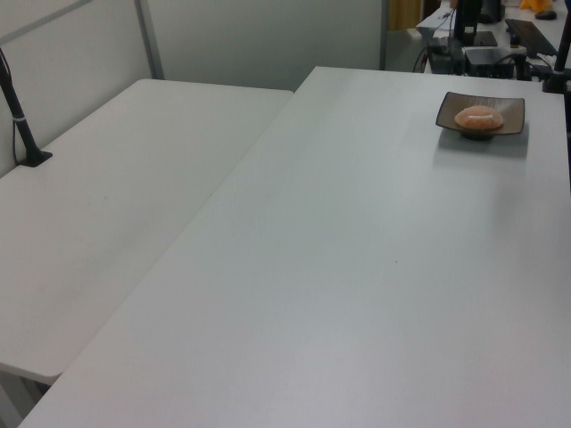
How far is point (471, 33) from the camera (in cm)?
106.7
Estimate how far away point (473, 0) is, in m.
1.03
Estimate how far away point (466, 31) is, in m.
1.07
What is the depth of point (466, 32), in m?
1.07
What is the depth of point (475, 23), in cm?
104.0
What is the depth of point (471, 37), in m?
1.07
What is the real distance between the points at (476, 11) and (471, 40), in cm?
6.0
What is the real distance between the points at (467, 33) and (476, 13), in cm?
4.5
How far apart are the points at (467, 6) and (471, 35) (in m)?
0.06
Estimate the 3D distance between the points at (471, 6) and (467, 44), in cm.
7.7
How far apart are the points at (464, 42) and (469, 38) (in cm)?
1.4
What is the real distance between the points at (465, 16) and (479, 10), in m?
0.04
